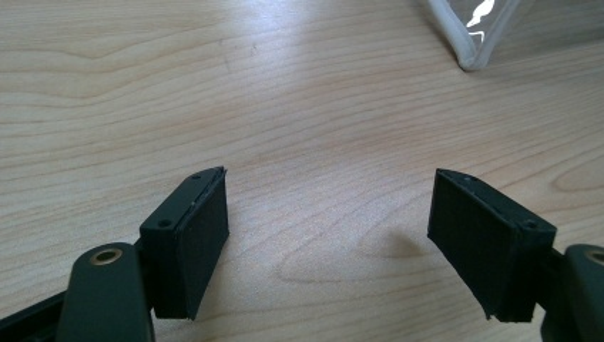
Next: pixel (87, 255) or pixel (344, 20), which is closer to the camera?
Pixel (87, 255)
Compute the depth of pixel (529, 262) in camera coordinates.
0.06 m
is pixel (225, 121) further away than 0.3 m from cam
No
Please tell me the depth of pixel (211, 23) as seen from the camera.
0.16 m
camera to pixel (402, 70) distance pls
0.16 m
